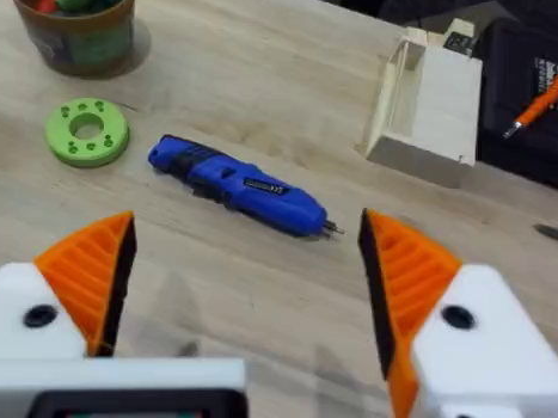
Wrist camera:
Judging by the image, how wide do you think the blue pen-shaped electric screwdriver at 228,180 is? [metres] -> 0.049 metres.
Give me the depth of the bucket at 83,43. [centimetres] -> 49.7 centimetres.
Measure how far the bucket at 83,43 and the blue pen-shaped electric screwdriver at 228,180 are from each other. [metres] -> 0.232 metres.
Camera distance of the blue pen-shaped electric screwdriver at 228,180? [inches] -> 18.3 inches.
